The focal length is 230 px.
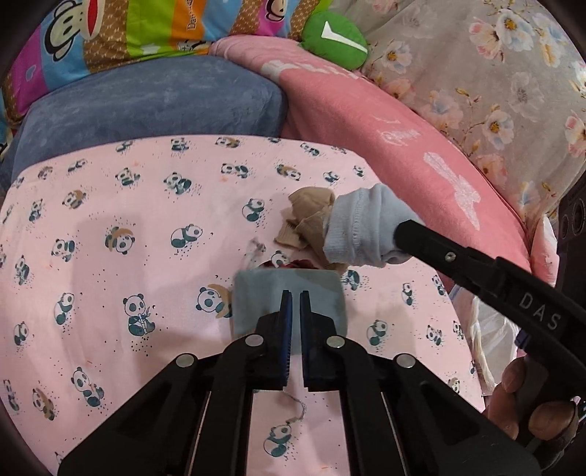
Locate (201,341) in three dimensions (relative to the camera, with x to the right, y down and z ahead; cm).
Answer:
(-7.6, 7.9, 15.2)

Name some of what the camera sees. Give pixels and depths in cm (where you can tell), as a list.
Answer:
- pink blanket (403, 139): 45.8 cm
- white plastic bag (491, 336)
- grey-blue drawstring pouch (322, 289): 17.7 cm
- light blue sock (359, 227): 13.5 cm
- pouch cord (301, 409)
- pink panda sheet (109, 204): 17.6 cm

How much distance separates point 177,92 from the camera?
0.355 m

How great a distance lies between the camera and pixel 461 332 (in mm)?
259

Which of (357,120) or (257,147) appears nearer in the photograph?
(257,147)

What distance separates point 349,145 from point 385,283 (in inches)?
13.54

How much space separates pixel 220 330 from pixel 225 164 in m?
0.197

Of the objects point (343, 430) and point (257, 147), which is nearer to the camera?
point (343, 430)

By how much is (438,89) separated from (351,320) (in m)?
1.059

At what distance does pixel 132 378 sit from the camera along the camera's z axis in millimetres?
112

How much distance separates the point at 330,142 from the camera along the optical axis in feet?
1.660

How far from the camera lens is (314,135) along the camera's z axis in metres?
0.531

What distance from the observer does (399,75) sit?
2.551 feet

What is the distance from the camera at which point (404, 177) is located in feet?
1.367

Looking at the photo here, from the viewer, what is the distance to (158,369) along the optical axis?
0.410ft

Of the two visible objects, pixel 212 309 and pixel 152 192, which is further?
pixel 152 192

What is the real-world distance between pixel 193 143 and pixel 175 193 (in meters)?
0.097

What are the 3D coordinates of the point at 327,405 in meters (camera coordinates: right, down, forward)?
(0.025, 0.144, 0.156)
